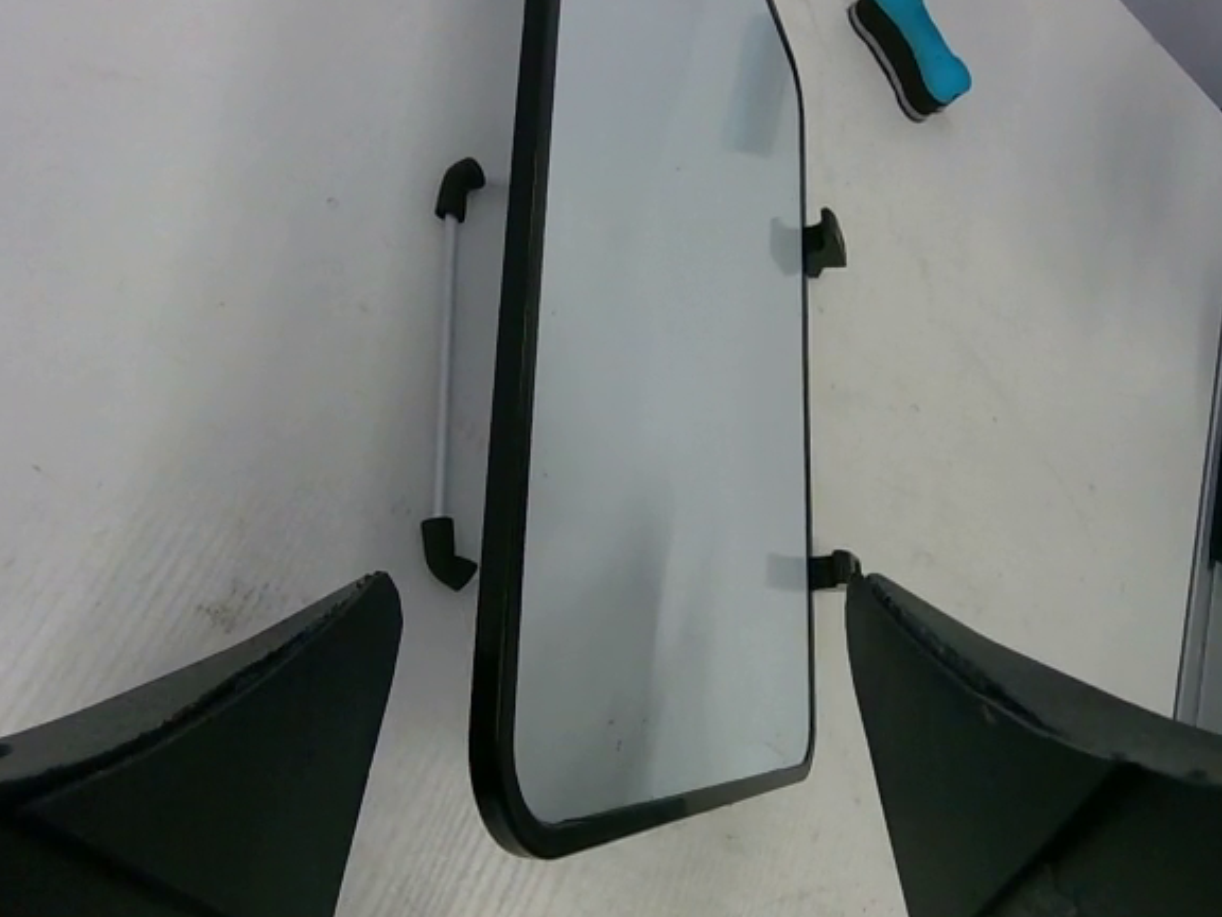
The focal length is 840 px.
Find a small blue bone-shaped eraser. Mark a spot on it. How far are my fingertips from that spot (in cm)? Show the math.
Where the fingertips would meet: pixel (625, 595), depth ≈ 14.9 cm
Small blue bone-shaped eraser: pixel (892, 18), depth ≈ 42.6 cm
Forward = object depth - fingertip depth = 42.6 - 14.9 = 27.7 cm
Right of the fingertips ≈ 12.8 cm
Down from the fingertips ≈ -26.5 cm
Straight-line distance = sqrt(forward^2 + right^2 + down^2) = sqrt(27.7^2 + 12.8^2 + (-26.5)^2) = 40.4 cm
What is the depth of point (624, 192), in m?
0.192
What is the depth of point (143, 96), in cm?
26.6
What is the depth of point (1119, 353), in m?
0.495
